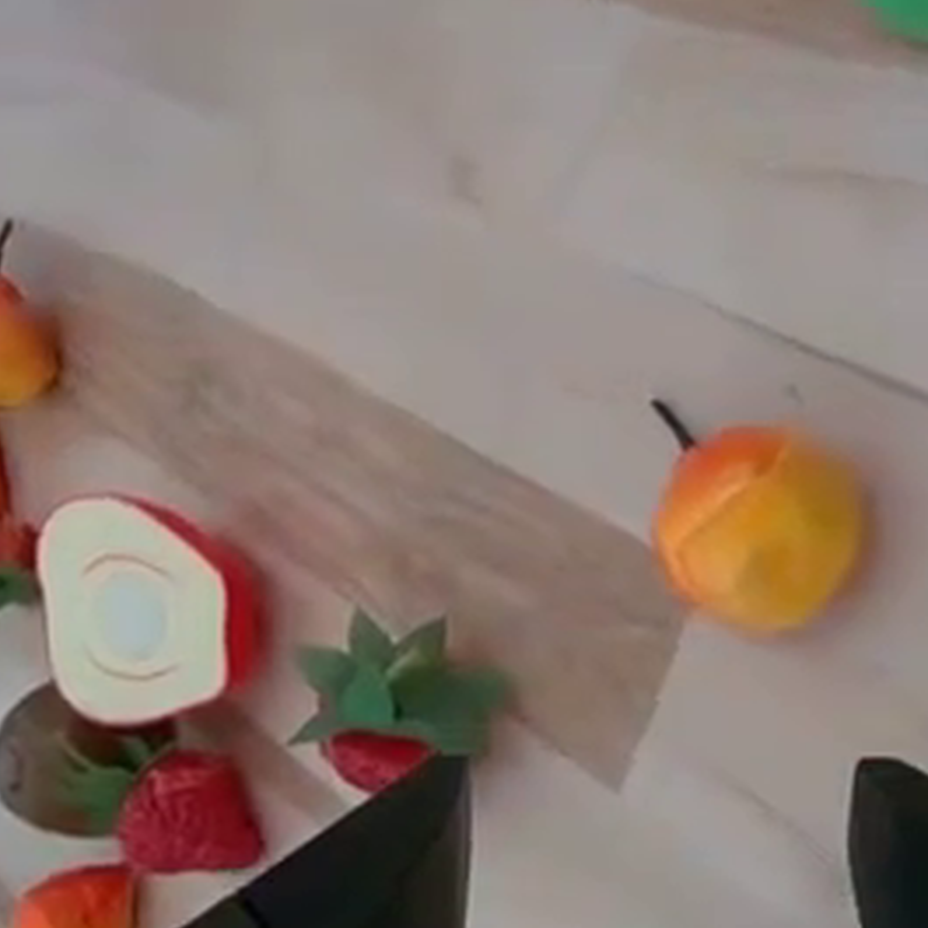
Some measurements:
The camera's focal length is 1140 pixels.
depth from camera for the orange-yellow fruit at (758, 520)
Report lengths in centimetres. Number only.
16.8
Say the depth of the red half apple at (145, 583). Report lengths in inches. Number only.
10.5
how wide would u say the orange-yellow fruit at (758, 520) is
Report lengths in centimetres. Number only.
3.1
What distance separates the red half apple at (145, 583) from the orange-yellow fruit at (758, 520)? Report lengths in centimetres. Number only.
16.0
